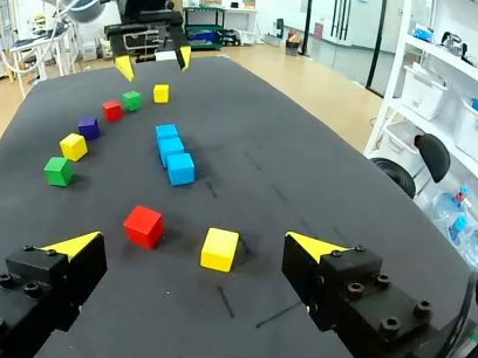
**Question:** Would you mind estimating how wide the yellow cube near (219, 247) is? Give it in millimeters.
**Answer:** 29 millimeters

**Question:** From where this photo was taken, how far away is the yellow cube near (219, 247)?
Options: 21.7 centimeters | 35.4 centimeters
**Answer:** 21.7 centimeters

